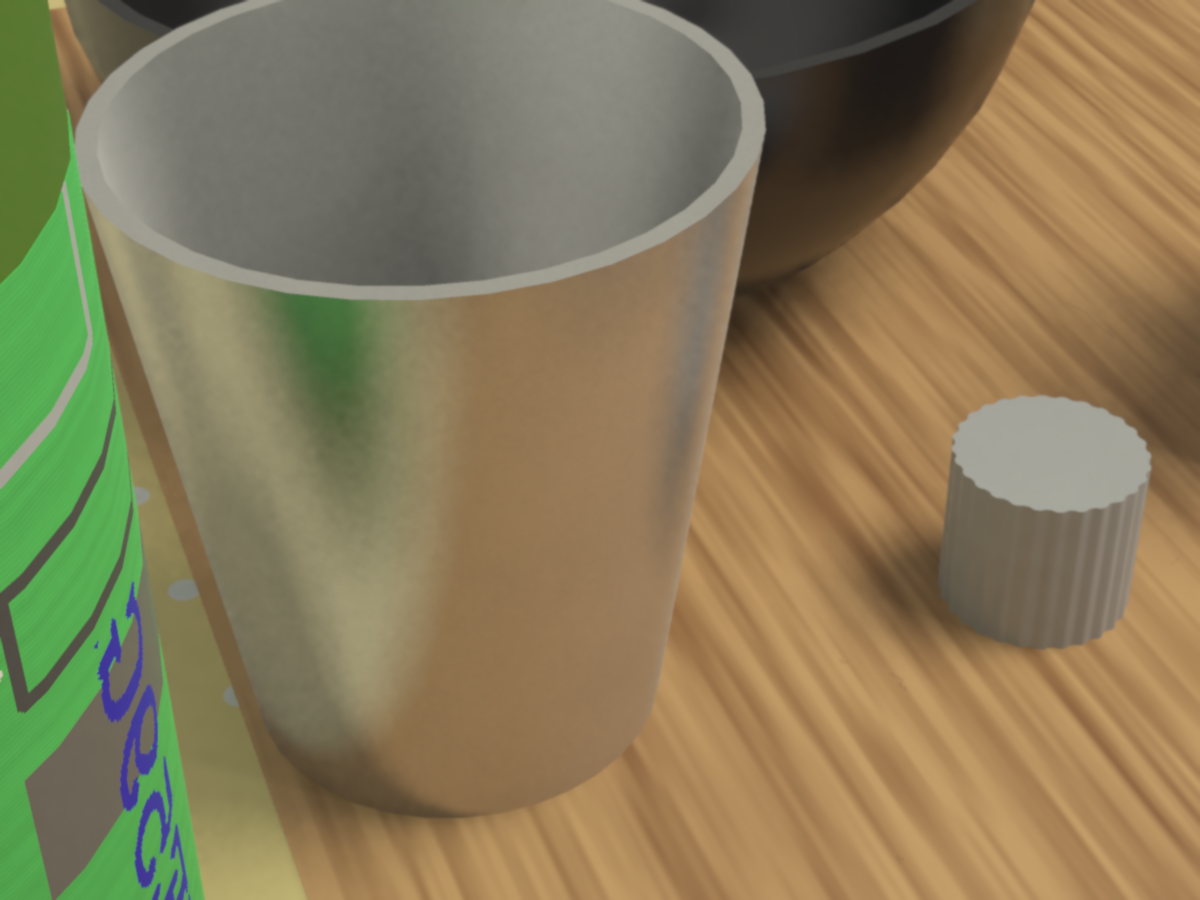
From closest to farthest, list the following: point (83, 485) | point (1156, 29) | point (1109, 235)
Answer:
point (83, 485) → point (1109, 235) → point (1156, 29)

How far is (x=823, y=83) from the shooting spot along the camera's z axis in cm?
35.4

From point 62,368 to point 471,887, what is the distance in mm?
165

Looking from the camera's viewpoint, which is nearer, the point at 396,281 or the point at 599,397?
the point at 599,397

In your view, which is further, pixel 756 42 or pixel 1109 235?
pixel 756 42

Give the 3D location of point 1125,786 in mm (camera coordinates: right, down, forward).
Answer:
(78, 50, 329)

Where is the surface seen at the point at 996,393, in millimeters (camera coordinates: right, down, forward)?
(74, -11, 412)

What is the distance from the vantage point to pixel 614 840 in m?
0.322

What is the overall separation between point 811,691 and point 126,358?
0.157m

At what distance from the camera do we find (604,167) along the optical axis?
13.05 inches

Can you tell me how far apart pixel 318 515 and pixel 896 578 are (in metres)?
0.121

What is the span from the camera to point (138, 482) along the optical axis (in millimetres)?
393

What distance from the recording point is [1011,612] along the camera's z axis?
0.352 m

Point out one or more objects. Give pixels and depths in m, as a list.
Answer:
- cap (1042, 521): 0.339 m

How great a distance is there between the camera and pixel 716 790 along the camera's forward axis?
1.082 feet

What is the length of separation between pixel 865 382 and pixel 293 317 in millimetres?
177

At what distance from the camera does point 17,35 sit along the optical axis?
154 mm

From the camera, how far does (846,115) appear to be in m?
0.361
